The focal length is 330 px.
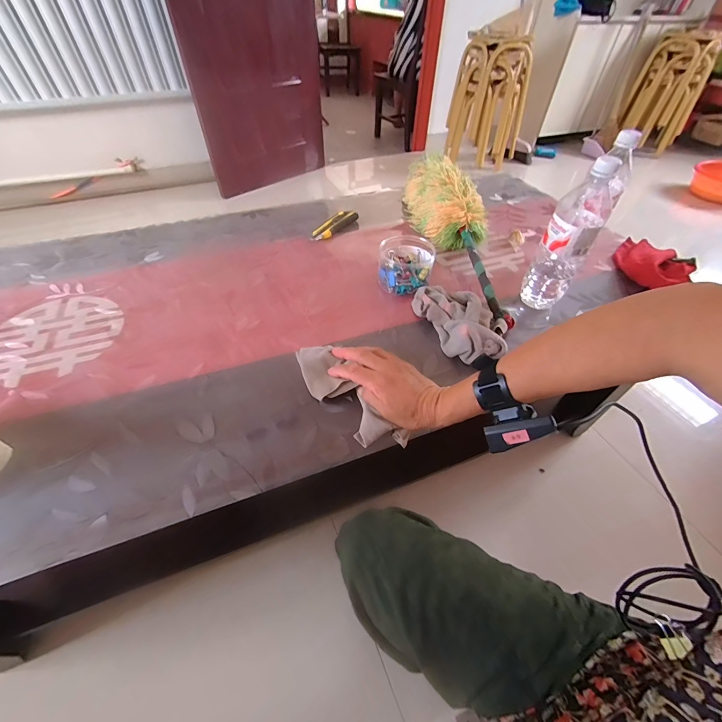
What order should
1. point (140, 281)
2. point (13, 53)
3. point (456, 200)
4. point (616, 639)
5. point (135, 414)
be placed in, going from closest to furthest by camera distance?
point (616, 639) → point (135, 414) → point (140, 281) → point (456, 200) → point (13, 53)

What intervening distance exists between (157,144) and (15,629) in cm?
243.9

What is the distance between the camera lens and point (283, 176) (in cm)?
231.7

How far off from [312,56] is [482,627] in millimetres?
2740

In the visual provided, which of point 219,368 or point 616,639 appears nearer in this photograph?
point 616,639

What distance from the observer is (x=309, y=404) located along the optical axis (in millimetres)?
450

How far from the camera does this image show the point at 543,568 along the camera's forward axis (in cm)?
82.6

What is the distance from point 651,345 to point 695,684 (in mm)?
322

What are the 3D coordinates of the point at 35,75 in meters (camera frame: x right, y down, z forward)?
(-1.634, -1.432, 1.675)

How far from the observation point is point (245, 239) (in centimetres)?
73.7

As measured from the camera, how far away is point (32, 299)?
594 mm

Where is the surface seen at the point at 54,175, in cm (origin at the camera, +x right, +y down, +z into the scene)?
(-182.1, -110.3, 198.7)

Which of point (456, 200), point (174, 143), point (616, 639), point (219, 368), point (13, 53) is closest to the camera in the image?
point (616, 639)

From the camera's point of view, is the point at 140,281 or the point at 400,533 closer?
the point at 400,533

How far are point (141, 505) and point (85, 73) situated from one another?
248.2 cm

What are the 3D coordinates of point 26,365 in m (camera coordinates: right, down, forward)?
(-0.494, 0.006, 0.493)

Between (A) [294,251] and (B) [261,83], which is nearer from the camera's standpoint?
(A) [294,251]

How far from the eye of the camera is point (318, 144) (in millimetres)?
2393

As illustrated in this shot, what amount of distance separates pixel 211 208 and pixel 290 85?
2.919 ft

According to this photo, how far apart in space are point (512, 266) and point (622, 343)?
468mm

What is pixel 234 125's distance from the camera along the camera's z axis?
196.7 centimetres

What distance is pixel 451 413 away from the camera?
15.13 inches

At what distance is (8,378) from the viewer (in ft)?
1.564
